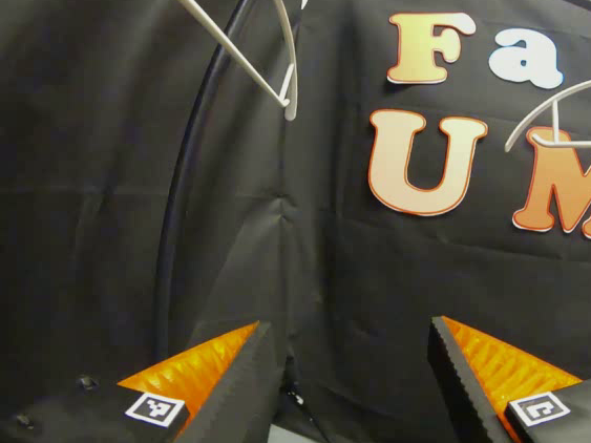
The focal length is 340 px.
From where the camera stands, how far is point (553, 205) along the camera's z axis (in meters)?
0.659

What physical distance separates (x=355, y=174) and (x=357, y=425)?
1.019m

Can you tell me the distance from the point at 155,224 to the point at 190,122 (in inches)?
11.88

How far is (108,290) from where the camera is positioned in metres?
0.458

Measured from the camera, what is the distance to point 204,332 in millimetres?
764

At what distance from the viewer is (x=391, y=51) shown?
2.758ft

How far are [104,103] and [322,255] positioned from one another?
754 mm

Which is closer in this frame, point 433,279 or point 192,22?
point 192,22

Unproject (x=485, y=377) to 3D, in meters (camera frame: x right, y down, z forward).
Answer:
(0.059, 0.063, 0.089)

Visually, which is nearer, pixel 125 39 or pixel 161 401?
pixel 161 401

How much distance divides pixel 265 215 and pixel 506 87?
78.0 cm

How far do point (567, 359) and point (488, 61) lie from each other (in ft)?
3.444

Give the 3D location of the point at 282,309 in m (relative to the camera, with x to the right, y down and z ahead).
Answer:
(-0.044, 0.294, 0.963)

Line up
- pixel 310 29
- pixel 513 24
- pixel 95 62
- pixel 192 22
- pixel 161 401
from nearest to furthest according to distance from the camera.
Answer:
pixel 161 401
pixel 95 62
pixel 192 22
pixel 513 24
pixel 310 29

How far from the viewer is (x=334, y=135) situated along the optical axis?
37.87 inches

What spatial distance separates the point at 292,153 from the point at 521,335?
88.3cm

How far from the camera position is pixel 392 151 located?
2.788 ft

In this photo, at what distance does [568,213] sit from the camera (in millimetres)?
643

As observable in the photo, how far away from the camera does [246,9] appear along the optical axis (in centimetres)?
29.0

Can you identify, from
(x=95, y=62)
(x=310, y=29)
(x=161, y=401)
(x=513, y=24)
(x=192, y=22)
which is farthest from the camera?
(x=310, y=29)

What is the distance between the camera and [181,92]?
540 mm

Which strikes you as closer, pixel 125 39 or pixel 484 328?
pixel 125 39

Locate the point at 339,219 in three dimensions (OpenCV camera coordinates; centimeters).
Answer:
(12.7, -0.4, 97.0)
